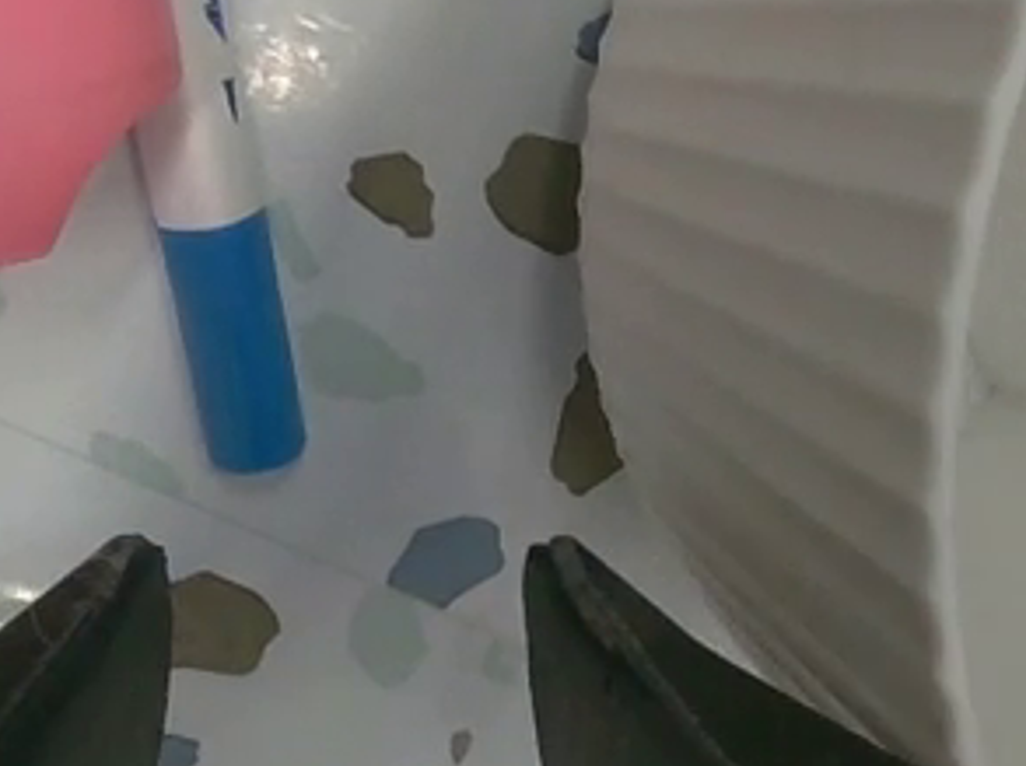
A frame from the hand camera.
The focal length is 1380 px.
Can you estimate how wide the blue cap at (222, 264) actually is? (Unit: cm) Digits only. 1.2
Tell me how long the blue cap at (222, 264) is, end to end. (Unit: cm) Digits only. 3.0
